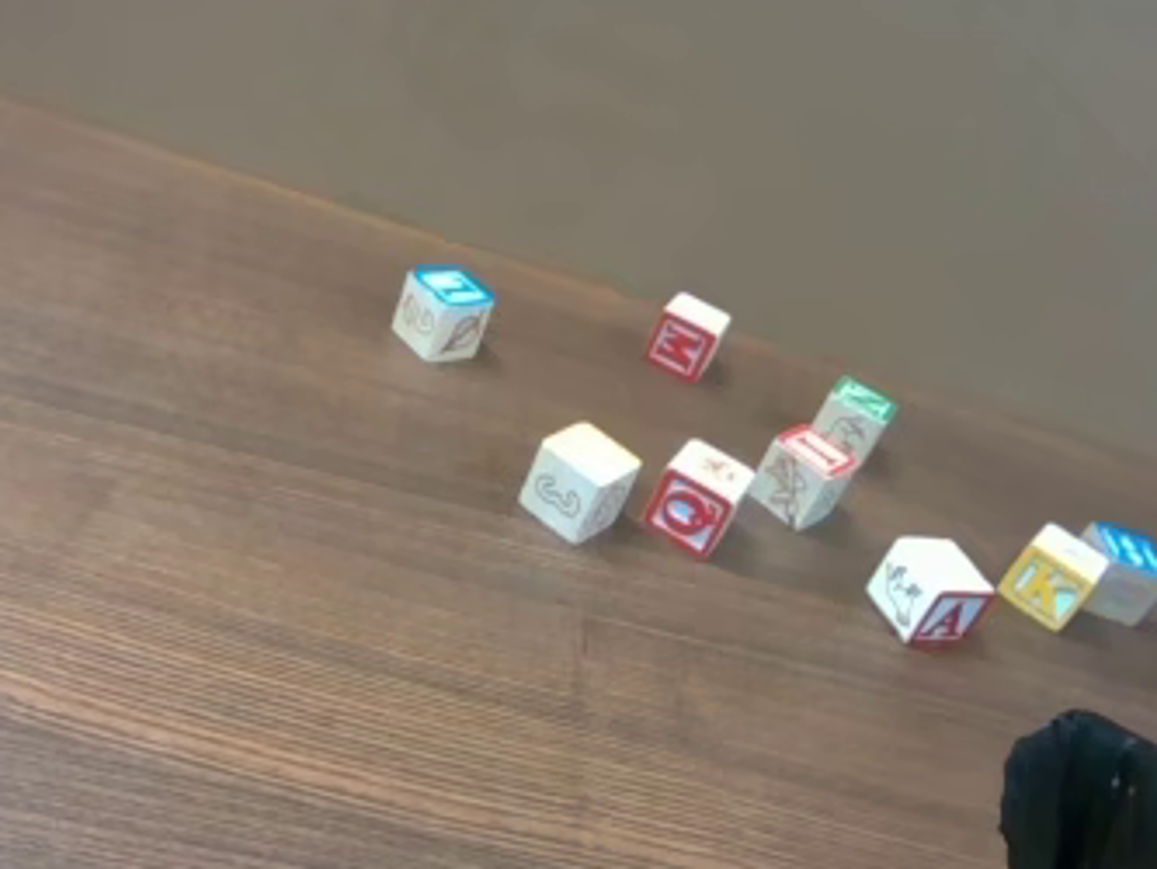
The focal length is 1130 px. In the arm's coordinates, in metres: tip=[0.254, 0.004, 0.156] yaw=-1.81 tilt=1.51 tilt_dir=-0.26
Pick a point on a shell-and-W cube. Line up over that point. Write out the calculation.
Shell-and-W cube: at (442, 314)
Going straight down, the gripper lands: below the image
Offset right in the image ≈ 0.023 m
Offset up in the image ≈ 0.375 m
Image right, in the arm's axes = (cos(yaw), sin(yaw)) = (cos(-1.81), sin(-1.81)) = (-0.237, -0.972)
Image up, in the arm's axes = (-sin(yaw), cos(yaw)) = (0.972, -0.237)
Move = offset right × image right + offset up × image up = 0.023 × (-0.237, -0.972) + 0.375 × (0.972, -0.237) = (0.359, -0.111) m
New position = tip + move = (0.254, 0.004) + (0.359, -0.111) = (0.613, -0.107) m
Distance to move = √(0.359² + (-0.111)²) = 0.376 m
Lined up before moving (within 0.02 m)? 0.376 ≥ 0.02, so no
